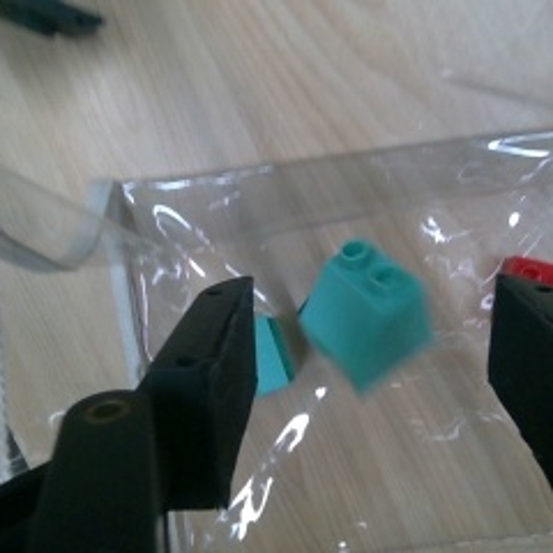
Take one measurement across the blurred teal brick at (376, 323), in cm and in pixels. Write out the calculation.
True size ≈ 5.0 cm
Endpoints: (323, 270), (409, 356)
Size in the image = √((409 - 323)² + (356 - 270)²) = 122 px
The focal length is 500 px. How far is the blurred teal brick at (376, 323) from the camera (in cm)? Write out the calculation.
Depth = focal length · true size / size in the image = 500 · 5.0 / 122 = 20.5 cm
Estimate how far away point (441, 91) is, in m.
0.232
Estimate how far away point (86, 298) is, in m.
0.243
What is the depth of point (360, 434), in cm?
24.3
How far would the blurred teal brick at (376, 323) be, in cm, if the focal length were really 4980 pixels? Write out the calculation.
Depth = focal length · true size / size in the image = 4980 · 5.0 / 122 = 204.1 cm
